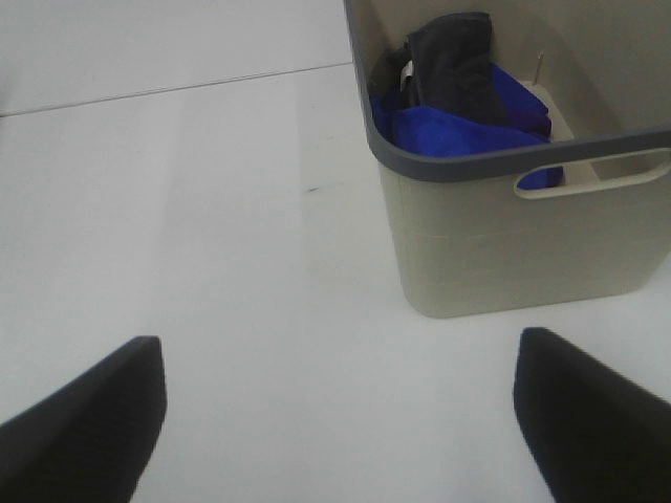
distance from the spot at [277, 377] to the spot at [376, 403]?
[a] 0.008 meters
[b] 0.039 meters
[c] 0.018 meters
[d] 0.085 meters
d
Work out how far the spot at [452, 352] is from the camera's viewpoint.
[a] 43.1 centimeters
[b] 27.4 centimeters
a
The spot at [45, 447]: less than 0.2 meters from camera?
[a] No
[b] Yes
b
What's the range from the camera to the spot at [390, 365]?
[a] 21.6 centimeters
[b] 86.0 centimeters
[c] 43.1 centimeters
c
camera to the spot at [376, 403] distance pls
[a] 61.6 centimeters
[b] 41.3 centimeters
b
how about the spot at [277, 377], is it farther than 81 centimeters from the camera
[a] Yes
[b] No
b
